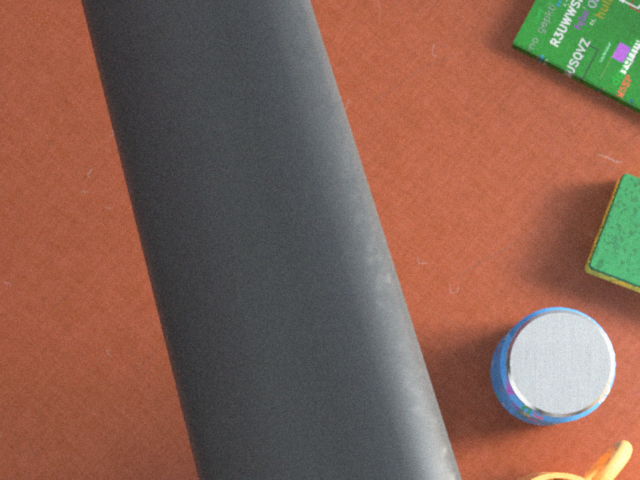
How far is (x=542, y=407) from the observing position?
4.035ft

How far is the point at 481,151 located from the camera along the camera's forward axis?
1.374 meters

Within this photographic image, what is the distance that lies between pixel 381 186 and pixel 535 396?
0.210 meters

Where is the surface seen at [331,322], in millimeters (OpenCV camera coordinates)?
(3, 22, 564)

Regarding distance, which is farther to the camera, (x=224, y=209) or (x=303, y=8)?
(x=303, y=8)

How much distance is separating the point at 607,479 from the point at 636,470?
99mm

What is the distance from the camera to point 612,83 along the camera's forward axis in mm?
1362

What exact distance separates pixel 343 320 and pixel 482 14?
84.2 centimetres

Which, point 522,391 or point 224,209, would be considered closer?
point 224,209

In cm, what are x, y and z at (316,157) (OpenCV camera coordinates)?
(-0.1, -2.4, 59.5)

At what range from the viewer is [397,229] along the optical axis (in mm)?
1370

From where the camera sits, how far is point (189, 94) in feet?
1.978

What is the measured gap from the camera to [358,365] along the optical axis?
0.558m

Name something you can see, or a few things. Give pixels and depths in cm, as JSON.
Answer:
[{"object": "jar", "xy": [553, 367], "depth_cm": 123.2}]

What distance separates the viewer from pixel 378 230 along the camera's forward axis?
1.982 ft

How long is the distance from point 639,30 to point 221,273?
2.748ft

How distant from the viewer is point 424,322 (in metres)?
1.363

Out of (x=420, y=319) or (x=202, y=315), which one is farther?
(x=420, y=319)
